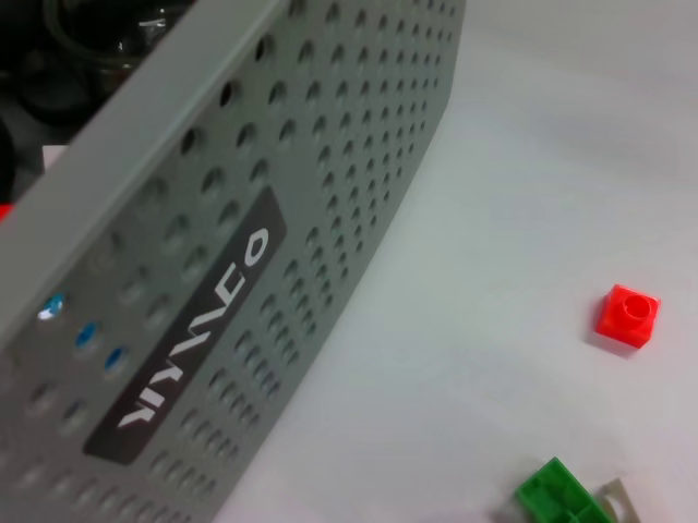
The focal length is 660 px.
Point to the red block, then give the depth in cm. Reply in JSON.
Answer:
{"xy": [629, 316], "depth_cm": 22.2}

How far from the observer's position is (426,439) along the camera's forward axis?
8.58 inches

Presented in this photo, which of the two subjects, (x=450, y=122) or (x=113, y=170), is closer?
(x=113, y=170)

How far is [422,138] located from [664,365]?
112 mm

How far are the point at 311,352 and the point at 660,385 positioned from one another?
0.379 ft

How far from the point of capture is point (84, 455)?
4.45 inches

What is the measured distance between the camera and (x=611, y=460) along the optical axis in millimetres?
212

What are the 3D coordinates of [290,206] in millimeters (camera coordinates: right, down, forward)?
(-11, -13, 142)

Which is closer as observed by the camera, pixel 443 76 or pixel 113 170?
pixel 113 170

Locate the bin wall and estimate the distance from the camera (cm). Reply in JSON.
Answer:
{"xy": [274, 218], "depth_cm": 13.7}

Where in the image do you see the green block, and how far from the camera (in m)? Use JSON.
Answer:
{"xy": [558, 496], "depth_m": 0.200}

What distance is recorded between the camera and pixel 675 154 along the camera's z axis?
258mm

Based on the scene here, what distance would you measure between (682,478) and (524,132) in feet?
0.450

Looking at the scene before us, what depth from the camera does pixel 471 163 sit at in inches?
10.29

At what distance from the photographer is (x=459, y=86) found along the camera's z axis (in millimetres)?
278

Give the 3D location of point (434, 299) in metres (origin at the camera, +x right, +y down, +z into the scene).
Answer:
(0.033, 0.012, 0.238)

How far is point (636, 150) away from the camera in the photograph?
0.850 ft

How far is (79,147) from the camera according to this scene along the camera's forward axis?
0.080 meters

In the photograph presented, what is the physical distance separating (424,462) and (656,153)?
5.87 inches

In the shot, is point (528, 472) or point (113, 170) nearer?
point (113, 170)
